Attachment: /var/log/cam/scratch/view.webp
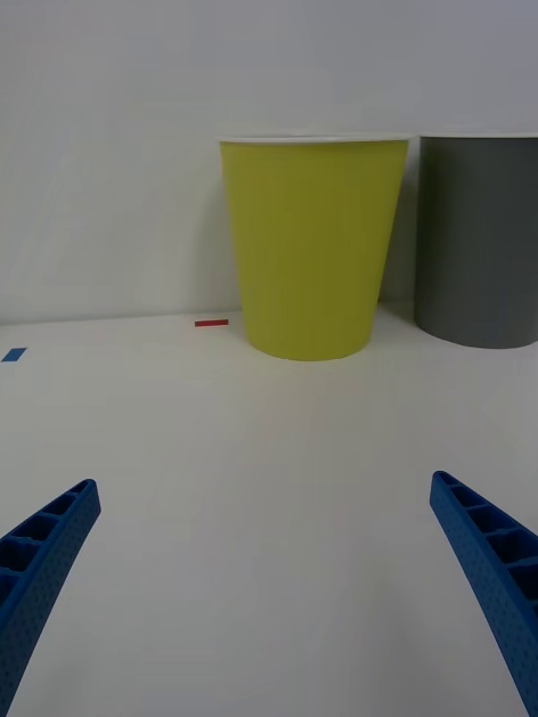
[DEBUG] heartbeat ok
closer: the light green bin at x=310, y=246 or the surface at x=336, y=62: The light green bin at x=310, y=246
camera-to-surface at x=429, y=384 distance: 45.8 centimetres
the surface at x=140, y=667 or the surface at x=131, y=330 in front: The surface at x=140, y=667
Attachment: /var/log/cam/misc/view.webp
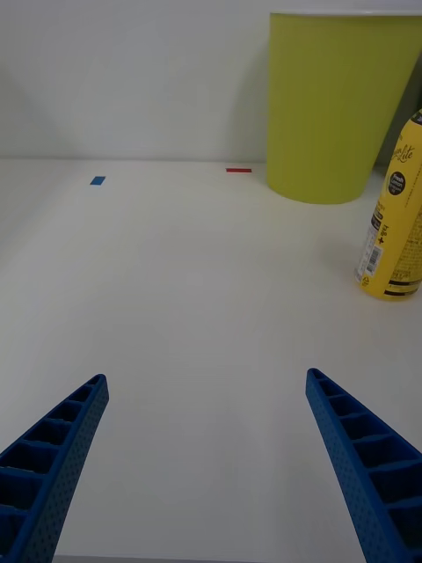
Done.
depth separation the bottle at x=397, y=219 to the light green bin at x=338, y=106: 12.3 centimetres
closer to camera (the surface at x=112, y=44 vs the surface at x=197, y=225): The surface at x=197, y=225
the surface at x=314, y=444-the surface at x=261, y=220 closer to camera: The surface at x=314, y=444
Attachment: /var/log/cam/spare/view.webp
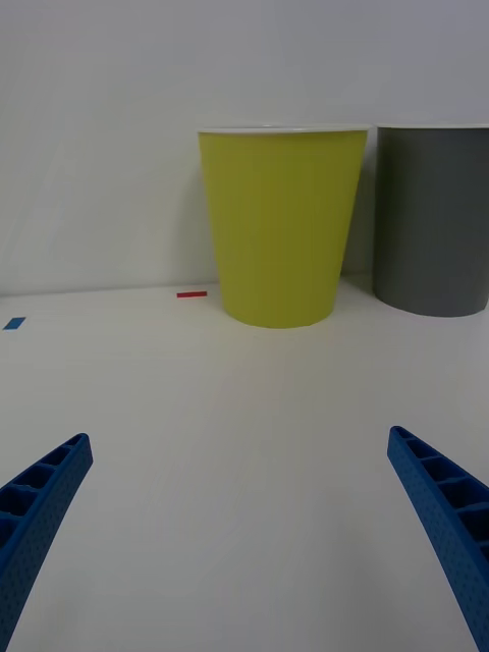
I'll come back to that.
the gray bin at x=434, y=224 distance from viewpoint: 47.5 centimetres
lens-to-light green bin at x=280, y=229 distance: 43.9 centimetres
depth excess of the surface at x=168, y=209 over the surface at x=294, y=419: 23.2 centimetres
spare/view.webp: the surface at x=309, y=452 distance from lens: 32.0 centimetres
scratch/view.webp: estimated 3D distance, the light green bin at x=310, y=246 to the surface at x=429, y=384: 18.5 centimetres
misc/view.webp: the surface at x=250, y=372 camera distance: 28.0 centimetres
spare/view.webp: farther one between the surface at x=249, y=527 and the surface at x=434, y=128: The surface at x=434, y=128
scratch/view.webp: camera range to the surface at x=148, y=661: 22.5 centimetres
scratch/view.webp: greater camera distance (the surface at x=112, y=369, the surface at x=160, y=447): The surface at x=112, y=369
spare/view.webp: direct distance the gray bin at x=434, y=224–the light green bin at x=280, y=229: 19.1 centimetres
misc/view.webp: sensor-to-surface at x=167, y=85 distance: 57.4 centimetres
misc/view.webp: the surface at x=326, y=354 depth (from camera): 29.3 centimetres
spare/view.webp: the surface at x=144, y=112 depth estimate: 52.9 centimetres
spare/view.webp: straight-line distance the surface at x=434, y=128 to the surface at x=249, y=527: 42.8 centimetres
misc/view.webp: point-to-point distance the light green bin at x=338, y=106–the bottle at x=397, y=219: 20.4 centimetres
